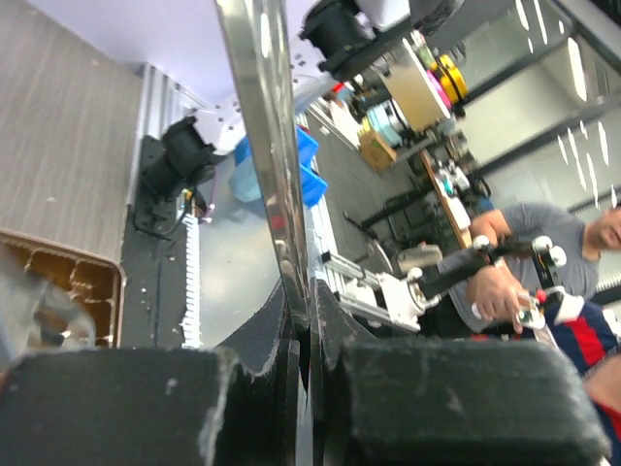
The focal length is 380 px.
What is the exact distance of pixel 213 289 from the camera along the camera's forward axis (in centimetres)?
62.8

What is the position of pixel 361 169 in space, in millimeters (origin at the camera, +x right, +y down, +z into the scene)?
(619, -813, 4727)

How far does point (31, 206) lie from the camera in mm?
454

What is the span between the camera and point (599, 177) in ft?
12.252

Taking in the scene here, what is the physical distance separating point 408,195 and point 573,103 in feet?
6.383

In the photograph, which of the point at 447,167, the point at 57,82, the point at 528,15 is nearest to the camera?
the point at 57,82

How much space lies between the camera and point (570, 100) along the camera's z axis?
3878 mm

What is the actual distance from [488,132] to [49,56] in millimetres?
4504

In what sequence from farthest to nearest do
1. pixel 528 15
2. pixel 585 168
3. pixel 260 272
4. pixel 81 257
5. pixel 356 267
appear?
pixel 528 15 → pixel 585 168 → pixel 356 267 → pixel 260 272 → pixel 81 257

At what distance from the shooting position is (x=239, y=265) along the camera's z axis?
706 millimetres

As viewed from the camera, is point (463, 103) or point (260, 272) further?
point (463, 103)

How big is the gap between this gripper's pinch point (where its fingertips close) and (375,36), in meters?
0.430

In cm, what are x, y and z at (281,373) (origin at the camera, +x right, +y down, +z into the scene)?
(-0.5, 2.2, 6.2)

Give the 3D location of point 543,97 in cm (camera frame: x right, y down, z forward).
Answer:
(246.9, -146.0, 400.3)

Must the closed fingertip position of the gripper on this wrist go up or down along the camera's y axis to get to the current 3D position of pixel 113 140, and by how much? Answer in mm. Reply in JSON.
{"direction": "up", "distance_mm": 170}

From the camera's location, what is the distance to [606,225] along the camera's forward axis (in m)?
1.399

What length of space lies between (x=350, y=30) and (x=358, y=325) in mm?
468

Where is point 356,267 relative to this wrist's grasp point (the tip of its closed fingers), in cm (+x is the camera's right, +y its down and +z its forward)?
(12.9, 7.2, 91.3)

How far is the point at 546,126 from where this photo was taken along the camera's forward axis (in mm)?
3977

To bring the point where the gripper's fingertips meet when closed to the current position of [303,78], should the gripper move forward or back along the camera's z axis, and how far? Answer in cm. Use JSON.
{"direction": "forward", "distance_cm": 34.4}

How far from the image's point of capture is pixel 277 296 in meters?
0.114

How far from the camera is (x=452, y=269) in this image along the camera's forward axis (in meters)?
1.077

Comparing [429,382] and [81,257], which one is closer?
[429,382]

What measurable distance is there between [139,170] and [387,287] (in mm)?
768

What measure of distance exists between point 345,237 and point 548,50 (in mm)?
3012

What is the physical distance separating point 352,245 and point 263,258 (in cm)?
265.3
